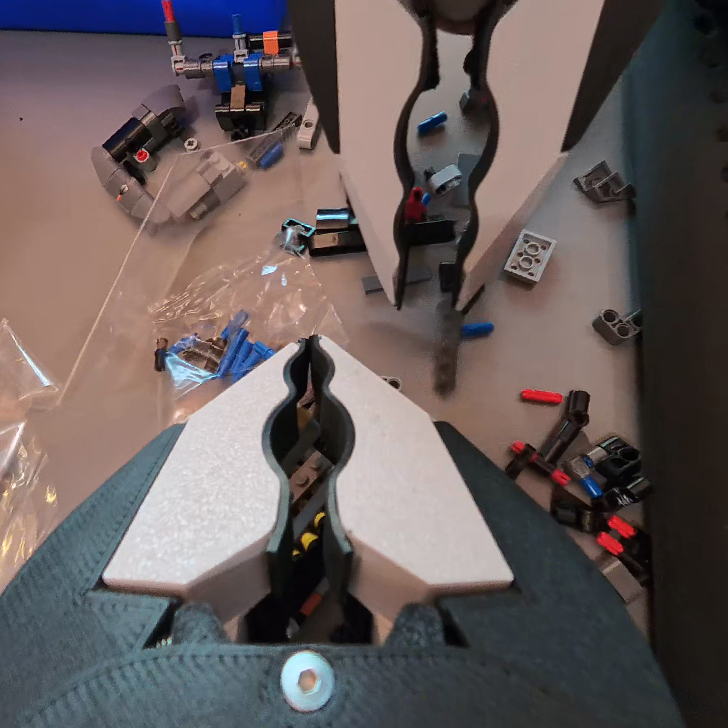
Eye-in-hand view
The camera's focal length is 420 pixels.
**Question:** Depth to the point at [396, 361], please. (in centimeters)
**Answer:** 19.9

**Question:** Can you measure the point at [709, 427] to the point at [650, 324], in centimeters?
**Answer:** 4.7

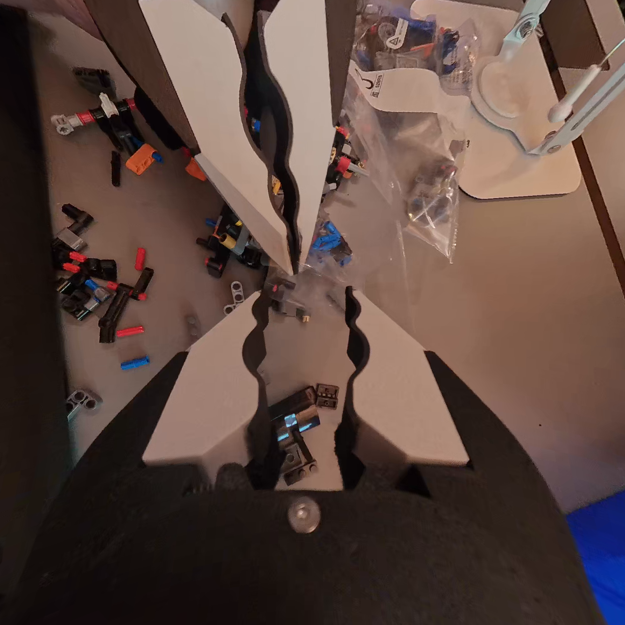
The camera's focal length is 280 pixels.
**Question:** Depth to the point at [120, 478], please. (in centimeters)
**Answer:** 5.6

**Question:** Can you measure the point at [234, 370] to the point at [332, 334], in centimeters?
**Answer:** 14.1

